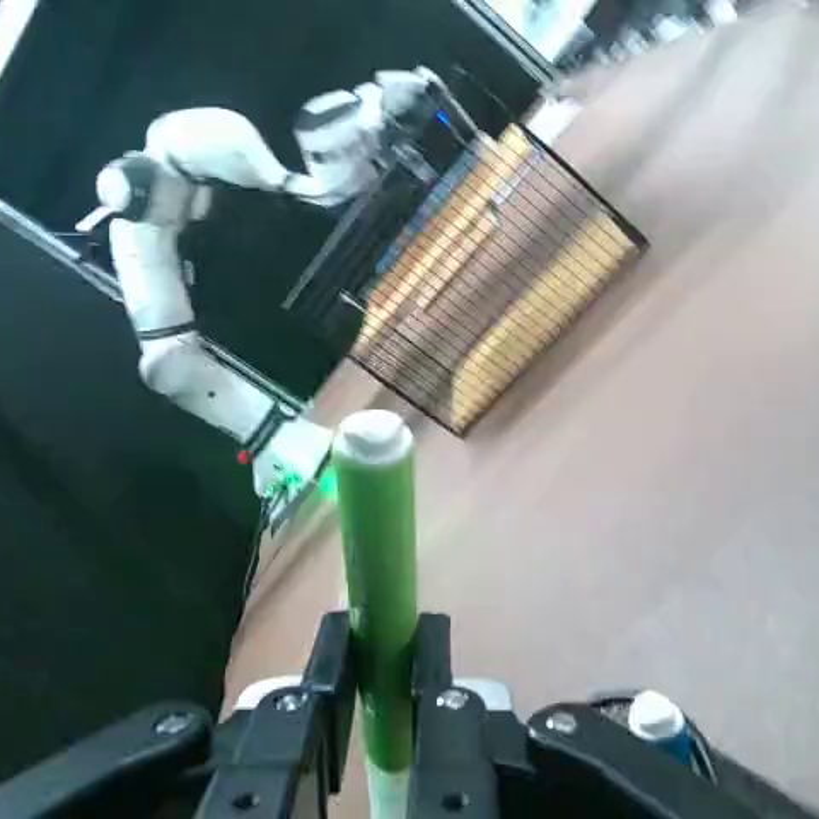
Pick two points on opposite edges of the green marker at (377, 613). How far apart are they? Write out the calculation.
Physical span ≈ 1.3 cm
Endpoints: (351, 614), (415, 613)
Span in the image = √((415 - 351)² + (614 - 613)²) = 64 px
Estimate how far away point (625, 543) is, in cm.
42.4
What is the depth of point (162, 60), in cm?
166.4
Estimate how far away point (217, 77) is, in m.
1.69
